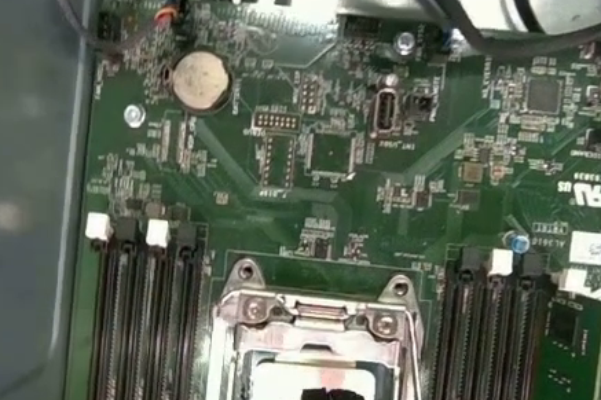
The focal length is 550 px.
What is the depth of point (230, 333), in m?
0.197
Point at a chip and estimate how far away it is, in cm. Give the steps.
Location: (542, 90)
Edges: (543, 77), (543, 112)
Size in the image = 112 − 77 = 35 px
Physical size ≈ 1.2 cm
Distance = focal length × physical size / size in the image = 550 × 1.2 / 35 = 18.9 cm
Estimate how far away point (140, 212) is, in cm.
19.8
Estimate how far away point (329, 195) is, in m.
0.197
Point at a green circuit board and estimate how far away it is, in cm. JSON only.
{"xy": [554, 150], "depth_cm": 19.6}
